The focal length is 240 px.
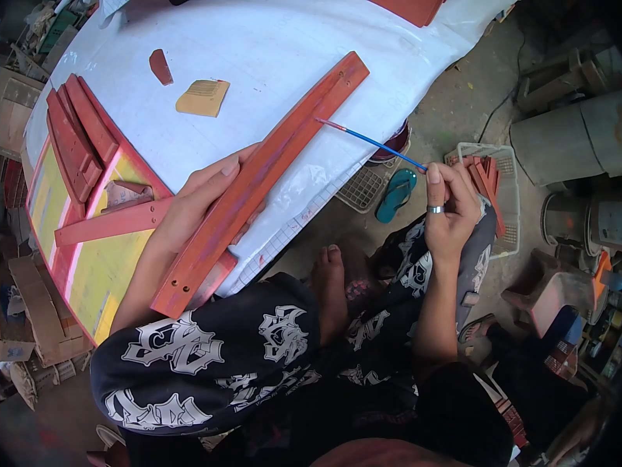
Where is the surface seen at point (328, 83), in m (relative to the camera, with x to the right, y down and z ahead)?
(0.021, -0.163, 0.223)

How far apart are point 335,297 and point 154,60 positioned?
0.565 metres

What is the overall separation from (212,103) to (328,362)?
441 mm

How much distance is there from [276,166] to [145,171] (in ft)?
0.665

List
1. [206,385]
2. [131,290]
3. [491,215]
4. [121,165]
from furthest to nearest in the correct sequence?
1. [491,215]
2. [121,165]
3. [131,290]
4. [206,385]

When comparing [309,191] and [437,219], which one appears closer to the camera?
[437,219]

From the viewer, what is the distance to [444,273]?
10.62 inches

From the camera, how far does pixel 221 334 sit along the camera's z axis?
26.5 centimetres

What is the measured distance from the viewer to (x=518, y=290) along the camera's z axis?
36.51 inches

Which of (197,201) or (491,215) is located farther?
(491,215)

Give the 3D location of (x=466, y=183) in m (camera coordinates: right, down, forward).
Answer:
(0.174, -0.054, 0.221)

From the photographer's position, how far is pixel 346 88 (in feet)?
0.776

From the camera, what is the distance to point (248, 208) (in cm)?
23.0

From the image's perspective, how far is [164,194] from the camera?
0.887ft

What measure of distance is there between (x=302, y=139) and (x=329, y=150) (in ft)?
0.146

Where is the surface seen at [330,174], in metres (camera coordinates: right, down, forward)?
(0.023, -0.068, 0.271)

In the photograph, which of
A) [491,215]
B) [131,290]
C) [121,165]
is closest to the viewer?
[131,290]

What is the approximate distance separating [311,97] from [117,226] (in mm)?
308

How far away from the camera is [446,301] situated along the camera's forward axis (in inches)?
11.31

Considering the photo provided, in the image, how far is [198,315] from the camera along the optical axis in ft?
0.812

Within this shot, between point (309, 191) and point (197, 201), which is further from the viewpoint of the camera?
point (309, 191)

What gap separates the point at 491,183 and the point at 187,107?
44.49 inches

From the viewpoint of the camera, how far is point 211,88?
0.256 m
